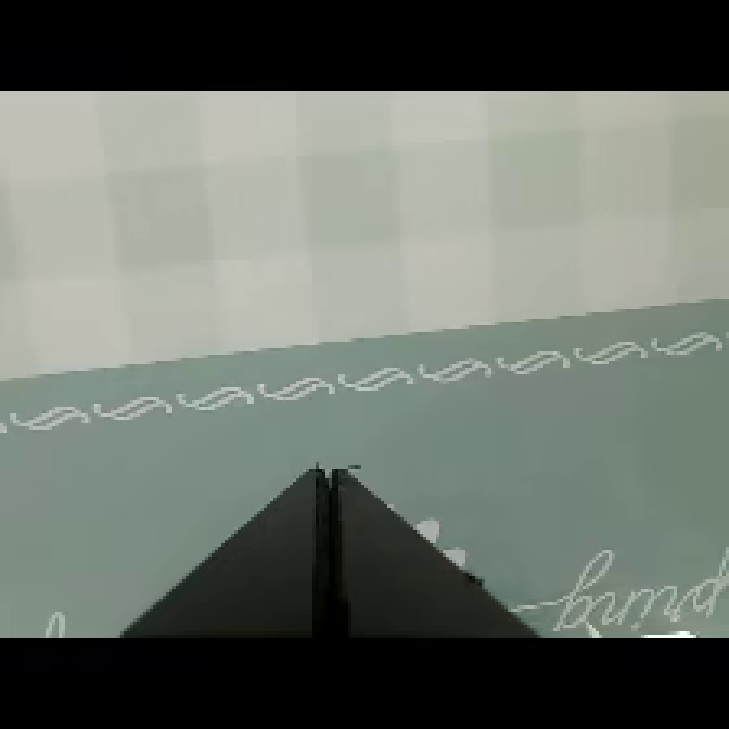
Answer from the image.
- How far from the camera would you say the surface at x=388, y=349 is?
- Approximately 33.3 cm
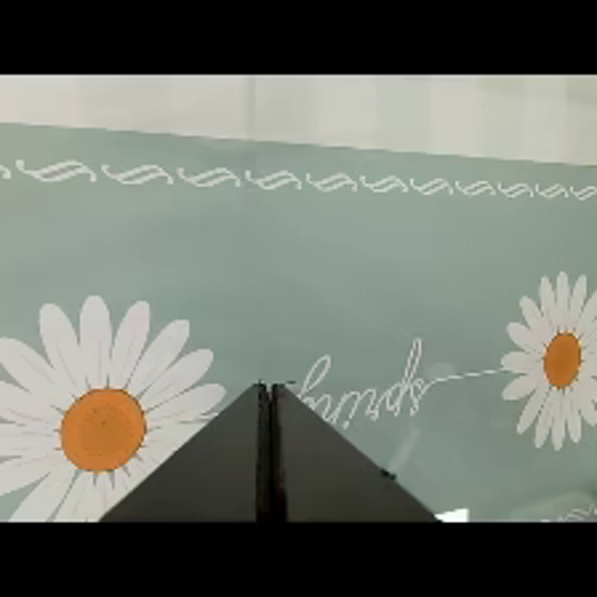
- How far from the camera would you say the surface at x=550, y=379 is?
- Approximately 43.5 cm
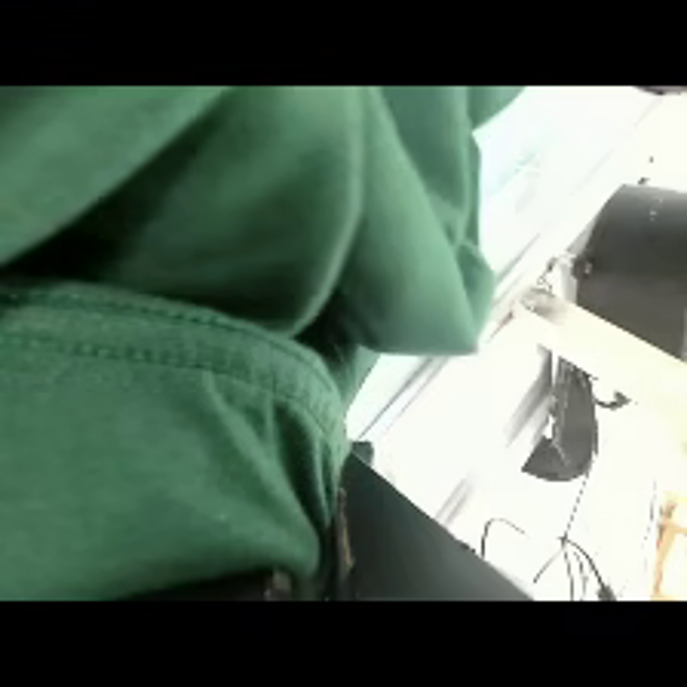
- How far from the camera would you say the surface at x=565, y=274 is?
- Approximately 50.0 cm
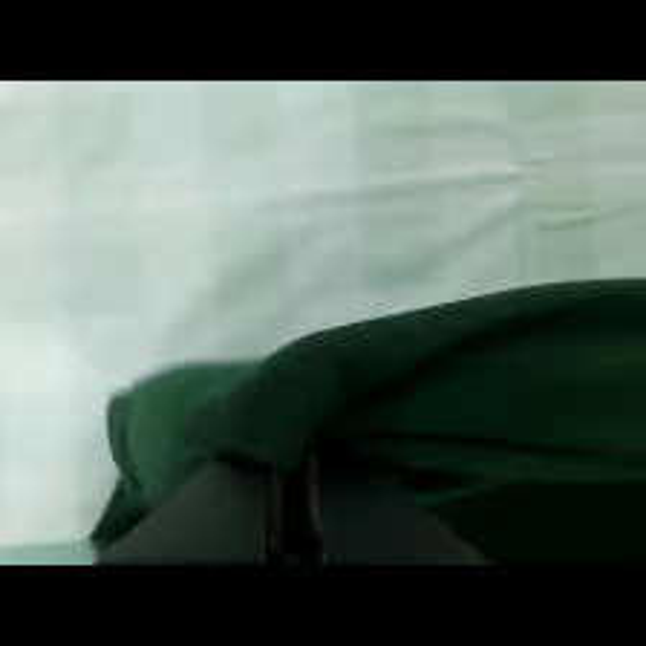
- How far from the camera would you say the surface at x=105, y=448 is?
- Approximately 35.9 cm
